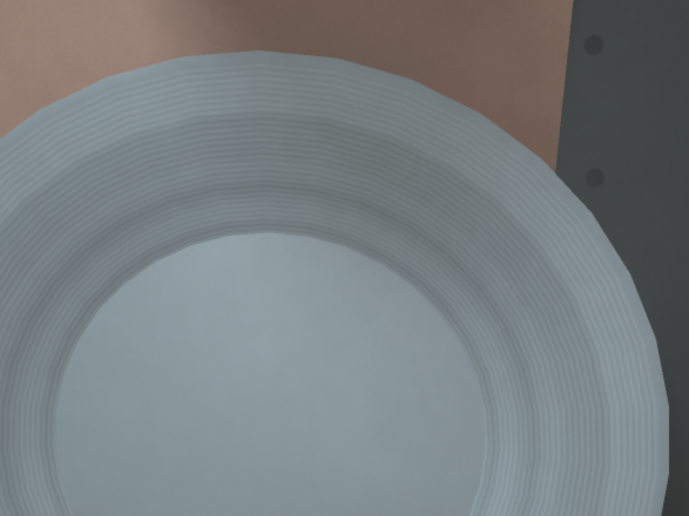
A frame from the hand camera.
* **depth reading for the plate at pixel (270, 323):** 0.194 m
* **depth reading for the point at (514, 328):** 0.189 m
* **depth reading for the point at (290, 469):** 0.201 m
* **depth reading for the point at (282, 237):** 0.190 m
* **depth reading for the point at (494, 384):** 0.195 m
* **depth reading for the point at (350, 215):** 0.186 m
